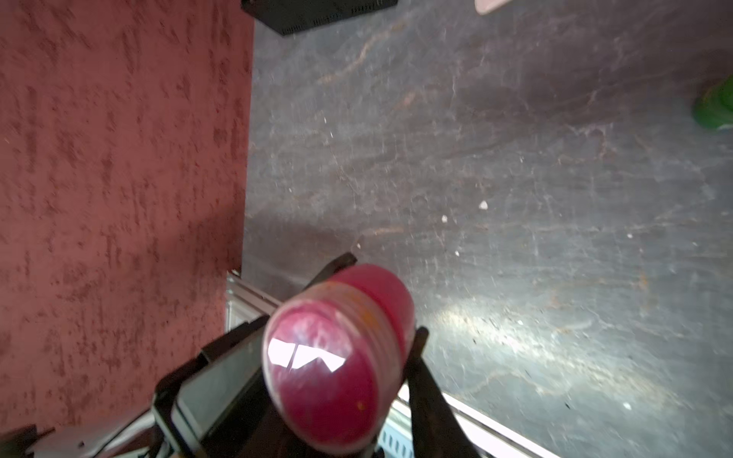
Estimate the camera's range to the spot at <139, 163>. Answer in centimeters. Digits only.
48.2
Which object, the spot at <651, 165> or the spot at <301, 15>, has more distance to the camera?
spot at <301, 15>
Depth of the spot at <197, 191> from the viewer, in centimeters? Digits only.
56.9
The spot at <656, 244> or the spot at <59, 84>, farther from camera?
spot at <59, 84>
